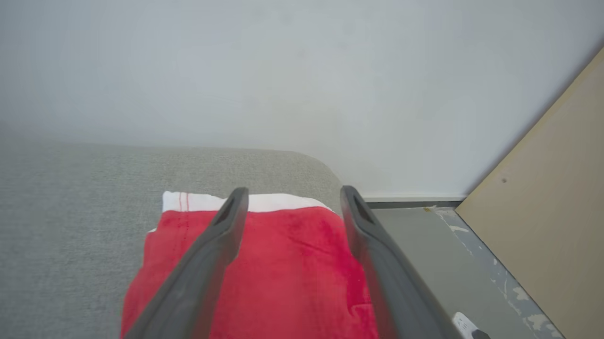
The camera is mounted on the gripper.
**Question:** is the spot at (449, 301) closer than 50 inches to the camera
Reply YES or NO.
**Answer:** YES

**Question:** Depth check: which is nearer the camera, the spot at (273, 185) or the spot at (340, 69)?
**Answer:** spot at (273, 185)

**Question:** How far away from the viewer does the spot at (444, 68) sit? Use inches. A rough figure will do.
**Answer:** 18

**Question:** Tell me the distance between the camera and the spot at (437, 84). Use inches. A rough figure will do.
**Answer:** 19

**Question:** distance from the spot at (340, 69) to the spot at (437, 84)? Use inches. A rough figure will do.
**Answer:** 9

